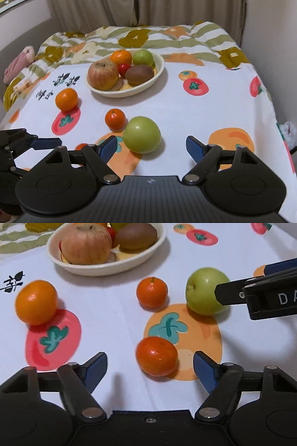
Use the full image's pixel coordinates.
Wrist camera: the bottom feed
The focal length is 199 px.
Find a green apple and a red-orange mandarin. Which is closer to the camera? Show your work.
Green apple: pixel (204, 291), depth ~ 20.3 cm
Red-orange mandarin: pixel (156, 359), depth ~ 16.7 cm
Comparison: 16.7 < 20.3
Answer: red-orange mandarin
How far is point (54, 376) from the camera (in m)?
0.09
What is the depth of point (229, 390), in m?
0.08
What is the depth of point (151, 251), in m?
0.26
